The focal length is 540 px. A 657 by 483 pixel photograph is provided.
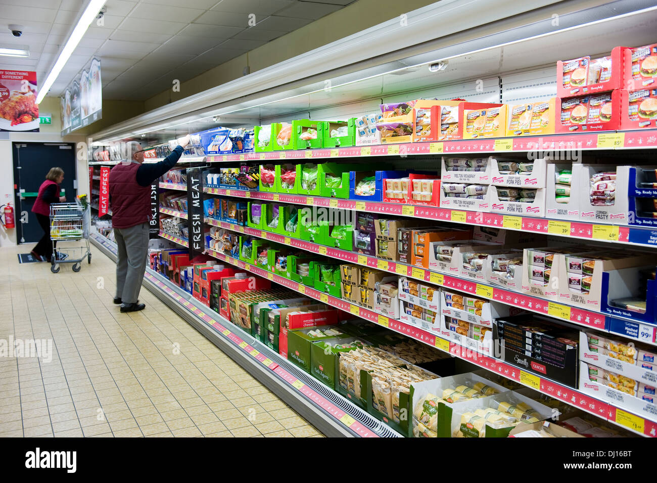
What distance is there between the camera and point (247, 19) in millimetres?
5719

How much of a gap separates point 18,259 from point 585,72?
11090mm

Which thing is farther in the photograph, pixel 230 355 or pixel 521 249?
pixel 230 355

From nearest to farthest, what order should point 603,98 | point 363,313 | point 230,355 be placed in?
point 603,98
point 363,313
point 230,355

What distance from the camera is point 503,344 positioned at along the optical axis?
2494mm

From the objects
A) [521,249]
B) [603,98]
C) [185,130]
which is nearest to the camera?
[603,98]

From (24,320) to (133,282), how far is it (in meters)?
1.23

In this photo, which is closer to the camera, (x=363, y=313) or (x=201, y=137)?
(x=363, y=313)

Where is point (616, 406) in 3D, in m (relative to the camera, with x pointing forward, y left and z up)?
(1.95, -1.04, -0.59)

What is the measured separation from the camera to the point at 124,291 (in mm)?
6418

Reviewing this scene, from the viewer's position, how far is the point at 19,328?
575 centimetres

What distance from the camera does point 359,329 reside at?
165 inches

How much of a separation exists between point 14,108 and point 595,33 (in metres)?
8.44

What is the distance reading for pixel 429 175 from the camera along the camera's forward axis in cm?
318

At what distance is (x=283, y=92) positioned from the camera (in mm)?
4047

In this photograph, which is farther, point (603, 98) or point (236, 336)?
point (236, 336)

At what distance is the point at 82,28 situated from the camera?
211 inches

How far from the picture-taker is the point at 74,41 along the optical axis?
5926 mm

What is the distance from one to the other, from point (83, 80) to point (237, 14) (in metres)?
4.23

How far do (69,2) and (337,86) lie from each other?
12.3 feet

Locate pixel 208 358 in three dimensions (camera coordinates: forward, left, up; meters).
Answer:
(4.82, 1.07, -1.04)

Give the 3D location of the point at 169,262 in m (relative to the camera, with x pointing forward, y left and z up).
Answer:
(7.55, 2.22, -0.29)

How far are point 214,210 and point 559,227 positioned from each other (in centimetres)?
470
